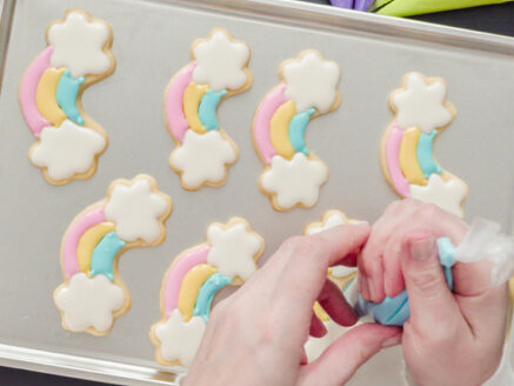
Operator: Before I go further, how long is the pink icing stripe located at (32,91)?
[A] 12 millimetres
[B] 49 millimetres
[C] 24 millimetres
Robot: B
Operator: Straight-line distance, the piping bag located at (448,257) to the pink icing stripe located at (32,91)?
[A] 391 millimetres
[B] 611 millimetres
[C] 955 millimetres
[D] 251 millimetres
Robot: D
Operator: Which is the closer of the two, the pink icing stripe located at (32,91) or the piping bag located at (448,257)?
[A] the pink icing stripe
[B] the piping bag
Robot: B
Operator: I need the width of the pink icing stripe located at (32,91).
Robot: 10 millimetres
